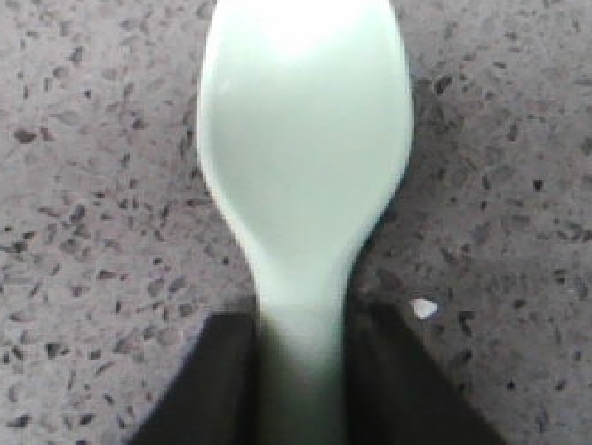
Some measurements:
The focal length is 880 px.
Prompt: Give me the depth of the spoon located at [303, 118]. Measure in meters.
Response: 0.132 meters.

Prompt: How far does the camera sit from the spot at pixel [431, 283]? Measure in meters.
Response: 0.134 meters.

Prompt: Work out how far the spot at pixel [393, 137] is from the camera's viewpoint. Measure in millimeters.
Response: 131 millimeters.

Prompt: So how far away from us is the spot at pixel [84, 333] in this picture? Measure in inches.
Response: 5.3 inches.

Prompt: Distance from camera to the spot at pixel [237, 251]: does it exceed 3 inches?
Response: Yep.

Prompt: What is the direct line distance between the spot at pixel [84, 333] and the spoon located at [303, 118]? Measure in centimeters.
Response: 4.7 centimeters.

